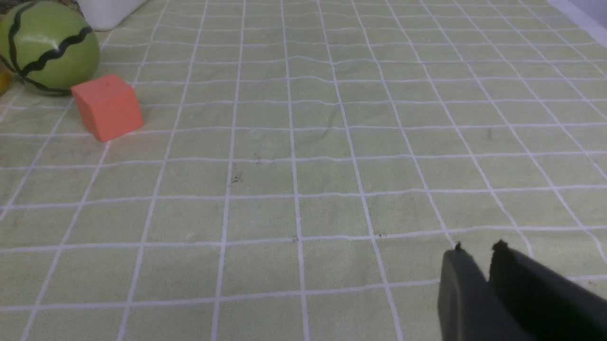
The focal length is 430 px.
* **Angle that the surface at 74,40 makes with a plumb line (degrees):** 29°
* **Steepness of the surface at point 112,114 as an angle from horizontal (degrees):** 90°
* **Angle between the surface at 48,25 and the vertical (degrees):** 48°
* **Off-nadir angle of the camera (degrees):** 50°
